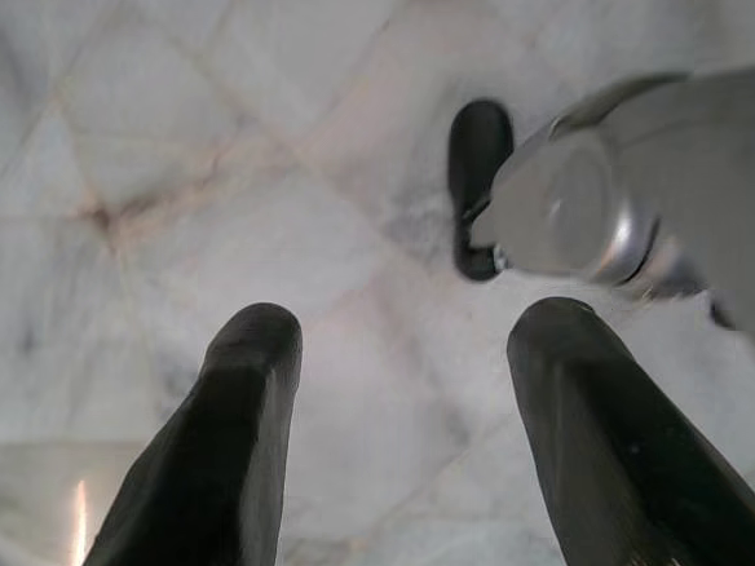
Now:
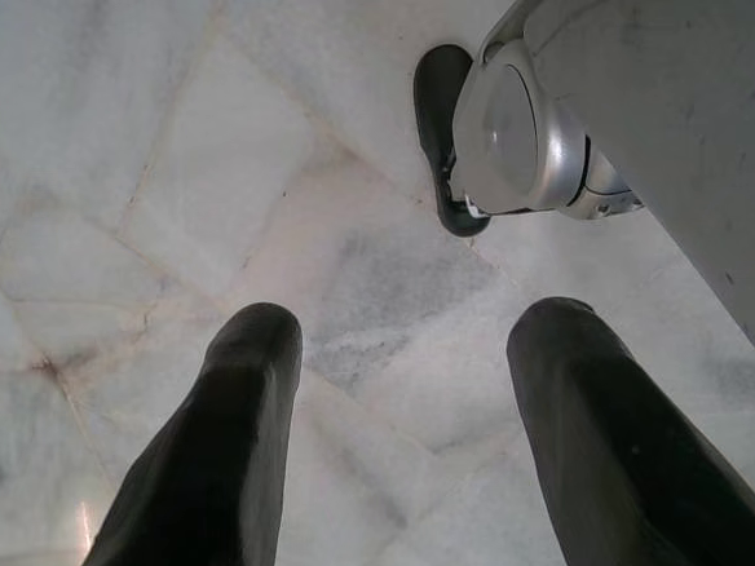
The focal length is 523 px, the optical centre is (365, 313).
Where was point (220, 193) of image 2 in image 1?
[317, 21]
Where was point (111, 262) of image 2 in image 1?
[188, 95]
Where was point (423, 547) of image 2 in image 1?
[485, 472]
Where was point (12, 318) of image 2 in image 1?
[71, 153]
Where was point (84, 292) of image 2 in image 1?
[154, 128]
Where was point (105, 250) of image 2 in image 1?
[184, 79]
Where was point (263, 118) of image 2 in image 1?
out of view
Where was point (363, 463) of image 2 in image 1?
[432, 358]
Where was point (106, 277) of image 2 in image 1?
[180, 111]
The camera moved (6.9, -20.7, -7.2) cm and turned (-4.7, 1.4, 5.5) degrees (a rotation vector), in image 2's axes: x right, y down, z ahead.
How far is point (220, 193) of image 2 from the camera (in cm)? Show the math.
Match in image 1: (317, 21)
Lens distortion: small
With the camera's turn undone = (317, 21) rotated by (4.7, -1.4, -5.5) degrees = (270, -32)
Shift in y = -32 - 193 = -225 px
Pixels from centre = -32 - 313 = -345 px
Depth = (focal length * move down - pixels from centre * move ahead) / shift = (523 * (-20.7) - (-345) * (-7.2)) / (-225) = (-10826.1 - 2484) / (-225) = -13310.1 / (-225) = 59.2 cm
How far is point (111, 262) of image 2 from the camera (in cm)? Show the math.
Match in image 1: (188, 95)
Lens distortion: small
With the camera's turn undone = (188, 95) rotated by (4.7, -1.4, -5.5) degrees = (143, 60)
Shift in y = 60 - 262 = -202 px
Pixels from centre = 60 - 313 = -253 px
Depth = (focal length * move down - pixels from centre * move ahead) / shift = (523 * (-20.7) - (-253) * (-7.2)) / (-202) = (-10826.1 - 1821.6) / (-202) = -12647.7 / (-202) = 62.6 cm
